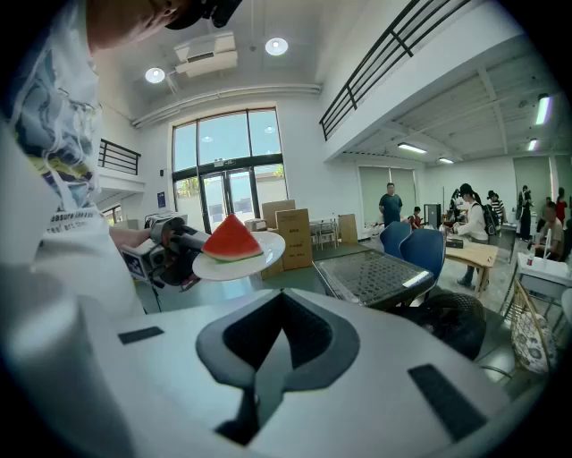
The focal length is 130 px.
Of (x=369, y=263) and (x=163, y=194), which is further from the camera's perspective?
(x=163, y=194)

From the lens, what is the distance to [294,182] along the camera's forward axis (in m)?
3.90

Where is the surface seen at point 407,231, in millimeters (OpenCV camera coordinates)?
(1278, 74, 1133)

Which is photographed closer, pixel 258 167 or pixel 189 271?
pixel 189 271

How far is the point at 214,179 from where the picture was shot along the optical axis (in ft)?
12.45

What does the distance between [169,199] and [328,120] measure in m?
5.38

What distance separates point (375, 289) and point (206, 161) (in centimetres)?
487.2

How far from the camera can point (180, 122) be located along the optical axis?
3.26 metres

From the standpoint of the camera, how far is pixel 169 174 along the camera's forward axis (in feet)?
11.10

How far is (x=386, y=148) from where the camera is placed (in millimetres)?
2825

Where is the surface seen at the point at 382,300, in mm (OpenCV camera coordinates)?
(442, 347, 491)

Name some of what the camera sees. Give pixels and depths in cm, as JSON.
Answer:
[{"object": "watermelon", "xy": [232, 240], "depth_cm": 19.7}, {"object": "plate", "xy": [267, 250], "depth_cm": 21.3}]

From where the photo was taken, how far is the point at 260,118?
148.11 inches

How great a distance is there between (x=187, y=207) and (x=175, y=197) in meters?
0.59

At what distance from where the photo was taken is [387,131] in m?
2.24

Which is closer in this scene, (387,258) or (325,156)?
(387,258)

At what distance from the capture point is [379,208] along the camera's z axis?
3.19m

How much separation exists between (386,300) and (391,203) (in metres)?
3.39
